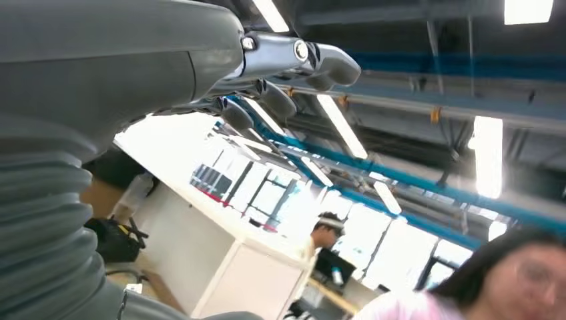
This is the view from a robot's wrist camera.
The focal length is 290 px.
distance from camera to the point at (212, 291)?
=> Approximately 41.3 cm
